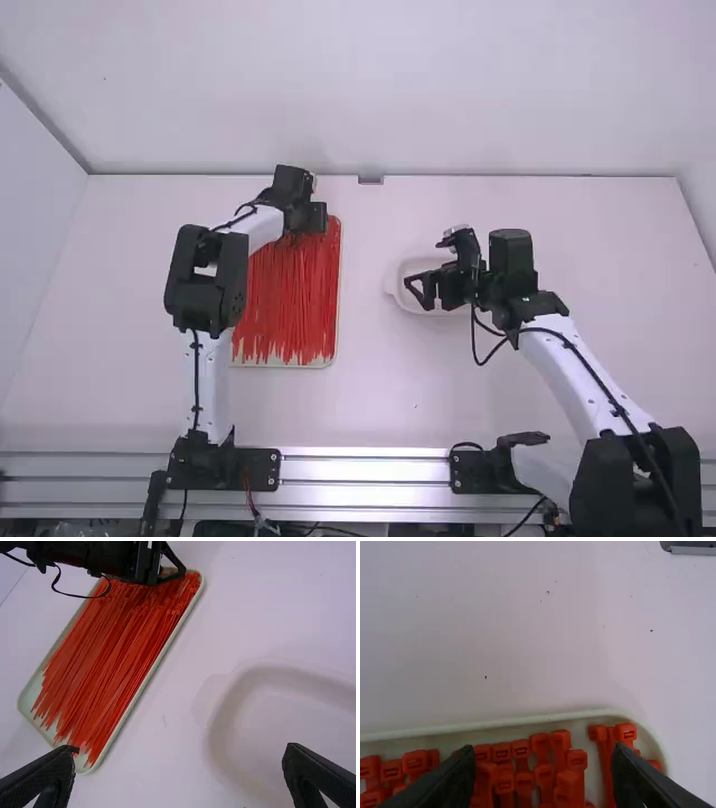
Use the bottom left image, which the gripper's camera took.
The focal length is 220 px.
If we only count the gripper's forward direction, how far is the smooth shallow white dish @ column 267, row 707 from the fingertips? 14.3 centimetres forward.
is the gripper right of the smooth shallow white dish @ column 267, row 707 no
